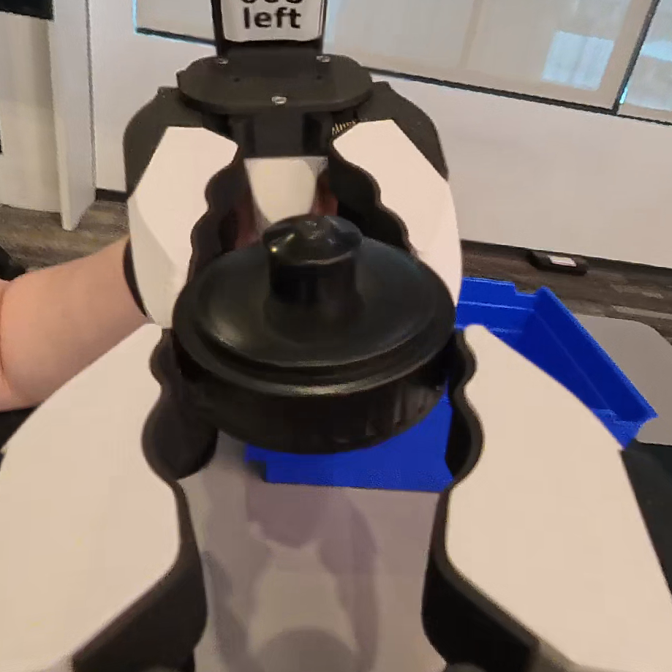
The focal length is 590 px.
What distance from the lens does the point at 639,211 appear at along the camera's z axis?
315.0 centimetres

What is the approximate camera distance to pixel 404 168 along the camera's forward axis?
7.55 inches

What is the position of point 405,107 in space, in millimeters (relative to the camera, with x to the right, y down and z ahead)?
(25, -84, 221)

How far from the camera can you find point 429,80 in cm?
279.0

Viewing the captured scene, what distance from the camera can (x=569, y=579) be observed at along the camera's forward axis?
7.1 cm

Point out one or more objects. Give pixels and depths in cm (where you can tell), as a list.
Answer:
- lid [313,363]: 11.4 cm
- blue bin [553,357]

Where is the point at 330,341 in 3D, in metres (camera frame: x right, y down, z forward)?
(-0.001, 0.001, 0.119)

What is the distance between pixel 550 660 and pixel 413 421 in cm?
6.7

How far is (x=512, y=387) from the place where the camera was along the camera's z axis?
107 millimetres

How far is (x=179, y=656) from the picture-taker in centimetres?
7.4

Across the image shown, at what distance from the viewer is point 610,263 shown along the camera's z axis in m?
3.40

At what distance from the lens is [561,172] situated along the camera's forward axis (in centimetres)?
302.2
